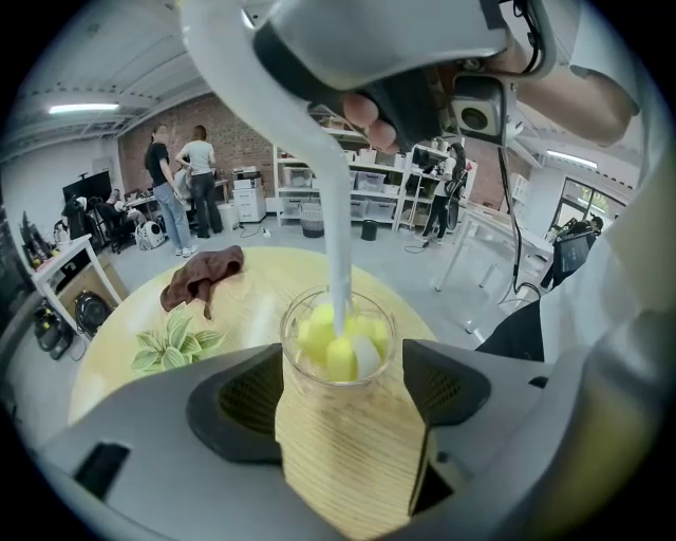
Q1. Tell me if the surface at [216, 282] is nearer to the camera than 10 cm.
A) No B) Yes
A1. A) No

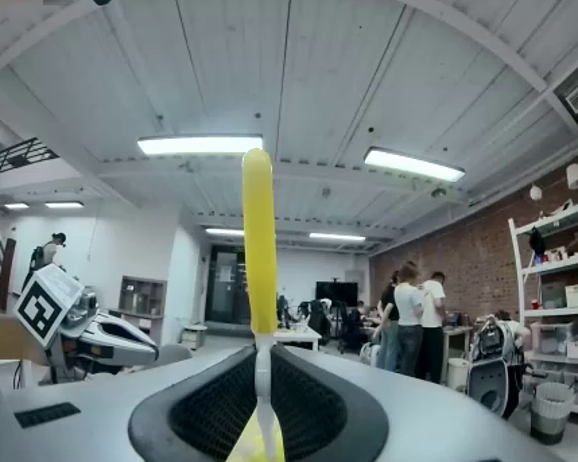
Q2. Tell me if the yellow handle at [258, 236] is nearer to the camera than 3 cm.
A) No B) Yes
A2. A) No

